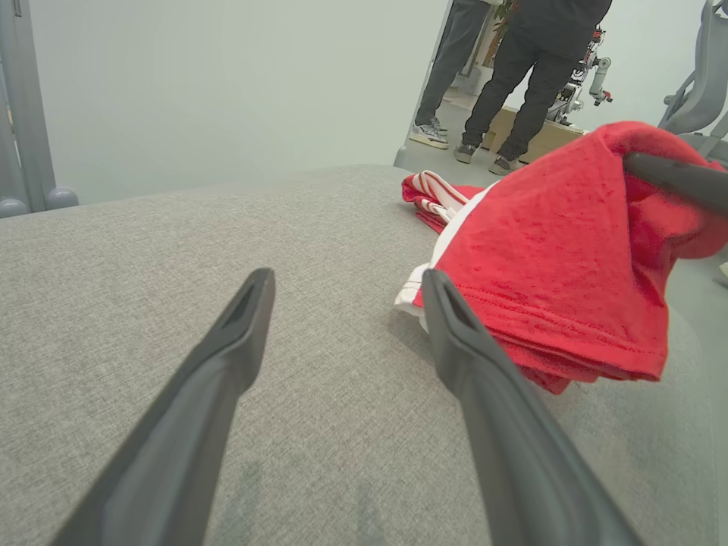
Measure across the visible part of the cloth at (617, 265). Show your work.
Physical span ~ 11.1 cm
Endpoints: (531, 164), (667, 323)
Apparent span = sqrt((667 - 531)**2 + (323 - 164)**2) = 209 px
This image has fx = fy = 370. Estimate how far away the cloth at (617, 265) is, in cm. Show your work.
Distance = focal length * physical span / apparent span = 370 * 11.1 / 209 = 19.7 cm
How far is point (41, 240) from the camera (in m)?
0.24
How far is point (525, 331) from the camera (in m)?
0.19
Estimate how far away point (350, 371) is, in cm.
20.0
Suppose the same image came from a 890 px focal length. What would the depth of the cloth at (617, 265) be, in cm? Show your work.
Distance = focal length * physical span / apparent span = 890 * 11.1 / 209 = 47.3 cm
